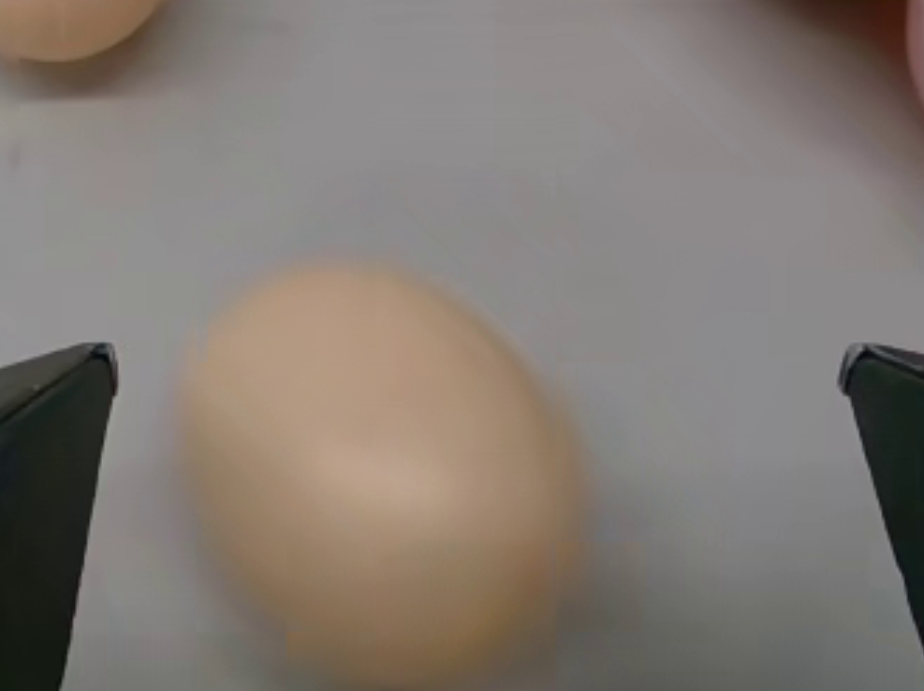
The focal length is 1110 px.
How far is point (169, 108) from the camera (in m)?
0.160
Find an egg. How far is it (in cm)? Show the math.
Pixel: (386, 470)
Endpoints: (245, 295), (515, 650)
Span in the image = √((515 - 245)² + (650 - 295)²) = 446 px
True span ≈ 4.4 cm
Depth = focal length · true span / span in the image = 1110 · 4.4 / 446 = 11.0 cm
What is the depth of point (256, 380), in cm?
10.7
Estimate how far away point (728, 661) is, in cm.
10.7
